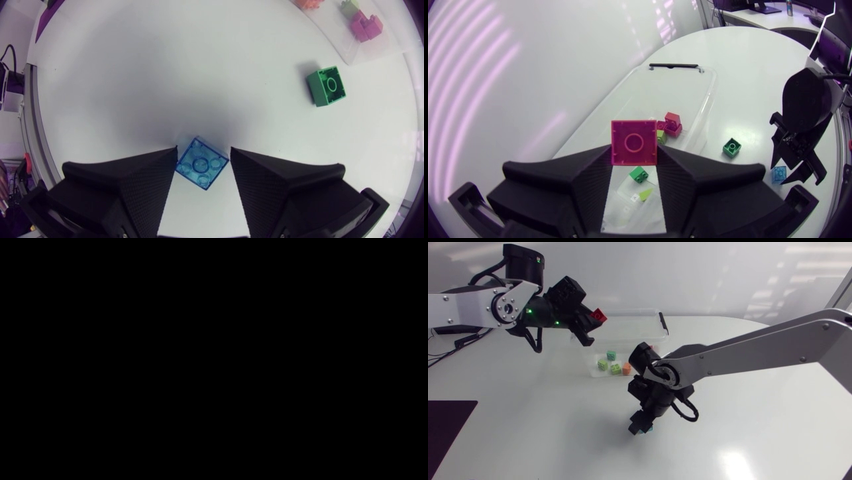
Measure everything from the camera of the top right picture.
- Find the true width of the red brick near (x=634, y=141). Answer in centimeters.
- Roughly 3.2 cm.
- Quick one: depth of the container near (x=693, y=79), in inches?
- Somewhere near 10.0 in.
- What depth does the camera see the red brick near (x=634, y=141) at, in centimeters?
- Its depth is about 10.2 cm.
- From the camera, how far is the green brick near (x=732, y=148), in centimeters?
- Roughly 26.8 cm from the viewpoint.
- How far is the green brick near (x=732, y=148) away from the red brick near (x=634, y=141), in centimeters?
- About 27.9 cm, straight-line.
